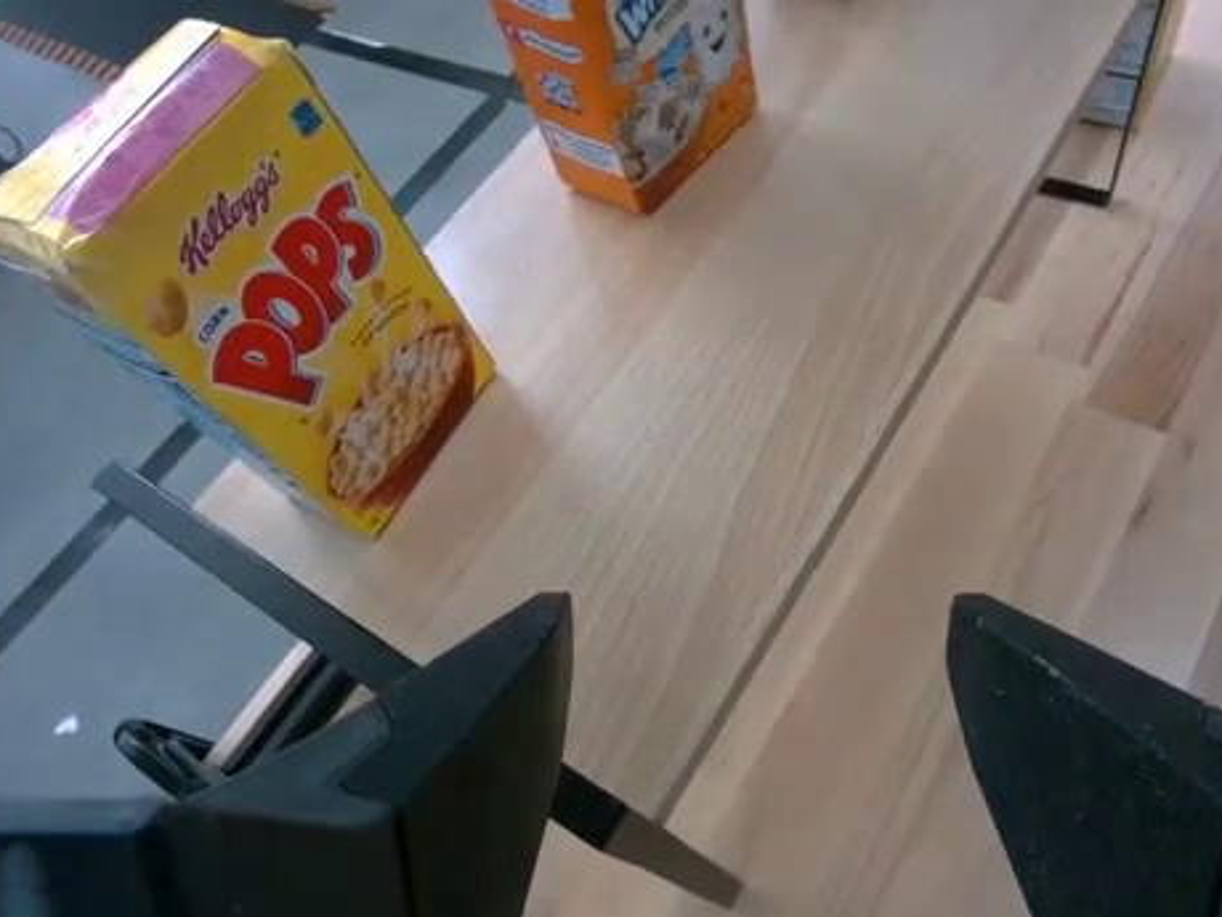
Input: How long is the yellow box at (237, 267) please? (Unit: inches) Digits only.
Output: 5.0
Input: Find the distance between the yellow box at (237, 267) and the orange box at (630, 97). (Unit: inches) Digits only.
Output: 5.5
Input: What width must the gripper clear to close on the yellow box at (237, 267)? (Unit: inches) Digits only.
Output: 3.0
